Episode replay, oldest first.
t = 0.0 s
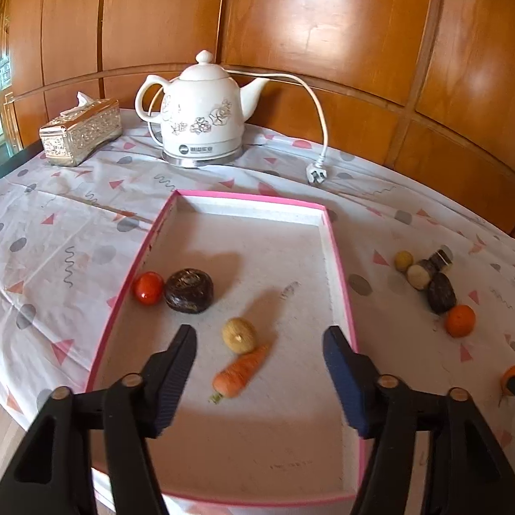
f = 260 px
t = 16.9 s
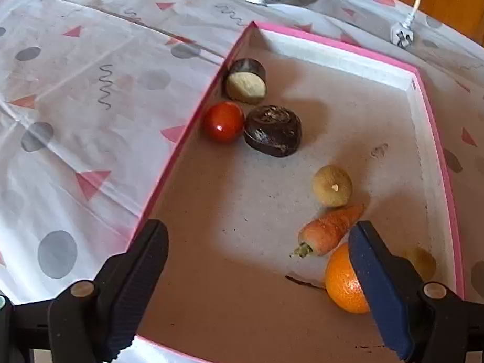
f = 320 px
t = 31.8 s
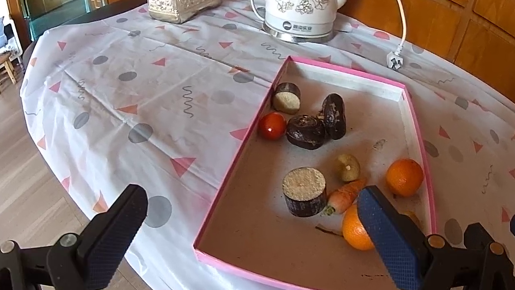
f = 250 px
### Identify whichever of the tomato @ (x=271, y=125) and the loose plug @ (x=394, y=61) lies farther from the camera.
The loose plug.

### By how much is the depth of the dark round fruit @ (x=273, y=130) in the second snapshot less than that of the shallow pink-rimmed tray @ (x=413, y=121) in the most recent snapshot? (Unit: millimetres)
46 mm.

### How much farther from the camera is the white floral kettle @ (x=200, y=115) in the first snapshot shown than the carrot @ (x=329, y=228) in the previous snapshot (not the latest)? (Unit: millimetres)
164 mm.

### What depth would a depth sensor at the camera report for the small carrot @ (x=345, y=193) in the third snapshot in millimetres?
196 mm.

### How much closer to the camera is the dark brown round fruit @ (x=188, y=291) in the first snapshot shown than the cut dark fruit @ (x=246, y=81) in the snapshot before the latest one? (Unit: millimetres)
50 mm.

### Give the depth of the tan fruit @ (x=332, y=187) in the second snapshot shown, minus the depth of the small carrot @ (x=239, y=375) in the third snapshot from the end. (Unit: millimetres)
33 mm.

